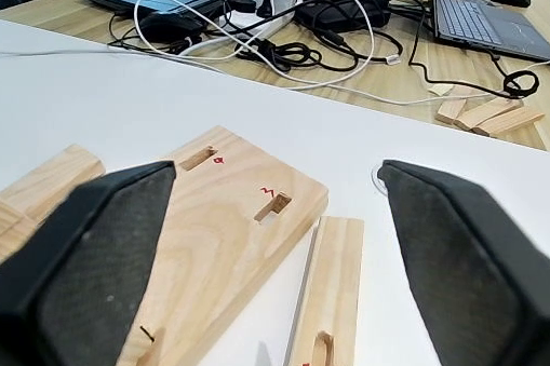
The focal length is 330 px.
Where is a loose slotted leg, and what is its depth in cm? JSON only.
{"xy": [325, 303], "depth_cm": 21.2}
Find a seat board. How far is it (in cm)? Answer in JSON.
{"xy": [225, 217], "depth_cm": 24.8}
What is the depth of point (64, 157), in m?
0.292
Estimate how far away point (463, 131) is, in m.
0.433
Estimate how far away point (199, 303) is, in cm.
19.9
